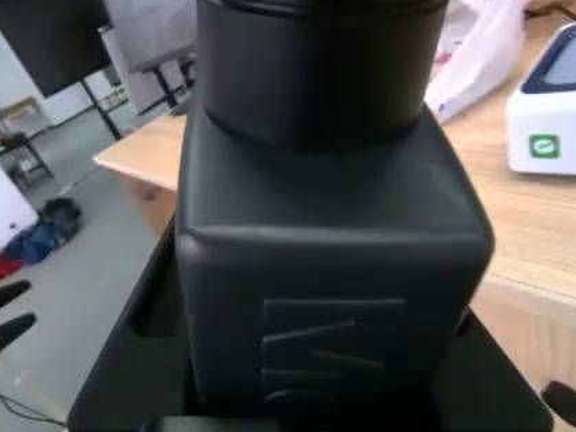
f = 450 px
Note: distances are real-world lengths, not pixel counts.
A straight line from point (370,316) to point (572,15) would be 0.636 meters long.
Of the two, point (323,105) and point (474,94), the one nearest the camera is point (323,105).
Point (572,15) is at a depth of 0.554 meters.
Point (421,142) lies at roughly 0.066 meters from the camera.
